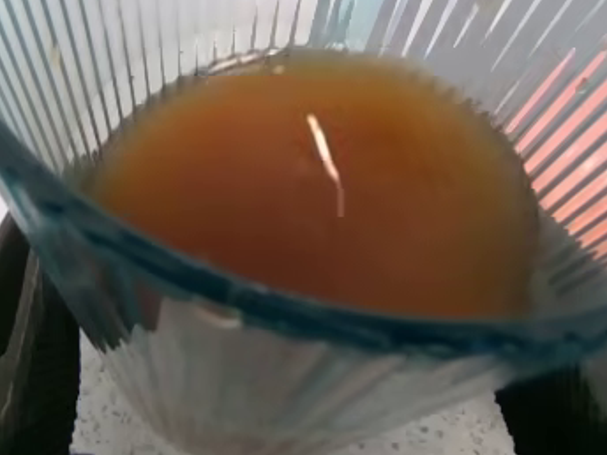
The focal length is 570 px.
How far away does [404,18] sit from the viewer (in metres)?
0.12

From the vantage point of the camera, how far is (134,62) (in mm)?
114

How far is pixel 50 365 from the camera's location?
0.258ft

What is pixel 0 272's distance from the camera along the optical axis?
0.08 m

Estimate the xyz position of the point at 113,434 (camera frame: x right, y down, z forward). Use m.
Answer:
(-0.088, 0.096, 0.259)

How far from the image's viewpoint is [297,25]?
0.425 ft

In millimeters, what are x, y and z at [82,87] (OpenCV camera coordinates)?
(-42, -27, 102)

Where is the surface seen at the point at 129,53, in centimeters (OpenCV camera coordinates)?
(-3.6, -3.6, 11.2)

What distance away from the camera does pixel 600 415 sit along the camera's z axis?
0.08m

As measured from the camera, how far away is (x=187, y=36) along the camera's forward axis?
12.1cm

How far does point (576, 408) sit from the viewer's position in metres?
0.08

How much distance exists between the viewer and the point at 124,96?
4.57 inches
